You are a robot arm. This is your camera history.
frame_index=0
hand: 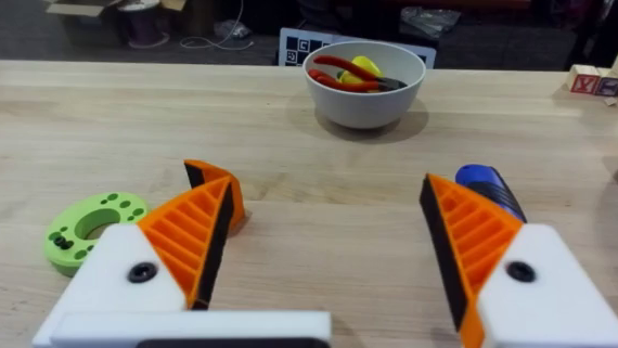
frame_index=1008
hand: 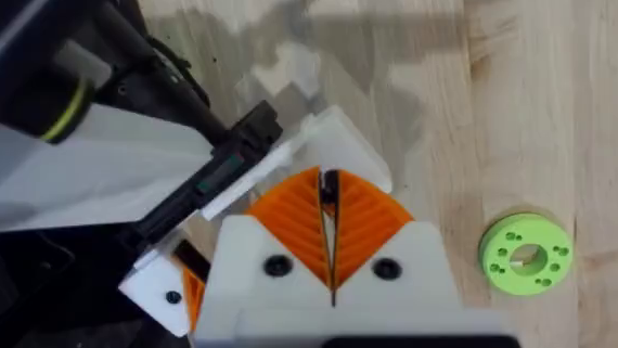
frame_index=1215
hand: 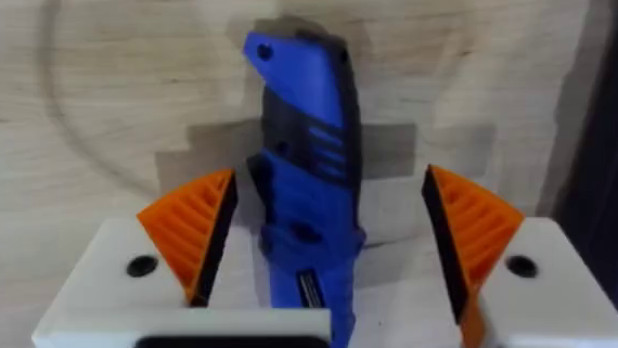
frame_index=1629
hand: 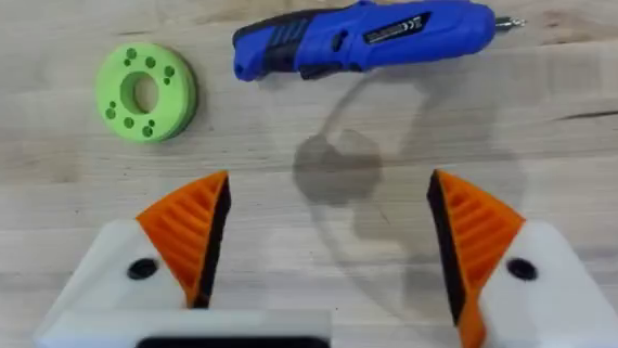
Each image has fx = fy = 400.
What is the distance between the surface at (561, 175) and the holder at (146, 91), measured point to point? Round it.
15 in

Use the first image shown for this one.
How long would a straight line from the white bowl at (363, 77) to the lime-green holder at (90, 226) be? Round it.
13 in

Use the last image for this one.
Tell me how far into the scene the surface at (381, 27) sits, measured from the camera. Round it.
11 in

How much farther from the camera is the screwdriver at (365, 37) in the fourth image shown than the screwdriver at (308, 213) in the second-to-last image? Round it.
4 in

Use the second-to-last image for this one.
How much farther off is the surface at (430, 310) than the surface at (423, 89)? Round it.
3 in

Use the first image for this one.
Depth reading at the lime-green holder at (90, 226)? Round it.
15 in

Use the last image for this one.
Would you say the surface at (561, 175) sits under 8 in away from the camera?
No

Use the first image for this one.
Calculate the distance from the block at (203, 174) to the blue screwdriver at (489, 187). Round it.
10 in

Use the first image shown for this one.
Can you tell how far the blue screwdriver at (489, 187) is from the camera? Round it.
14 in

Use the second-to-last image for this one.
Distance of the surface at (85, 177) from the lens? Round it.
8 in

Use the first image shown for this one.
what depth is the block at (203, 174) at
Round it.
13 in

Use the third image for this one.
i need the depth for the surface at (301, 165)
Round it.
7 in

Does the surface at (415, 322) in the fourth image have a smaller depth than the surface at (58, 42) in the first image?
Yes

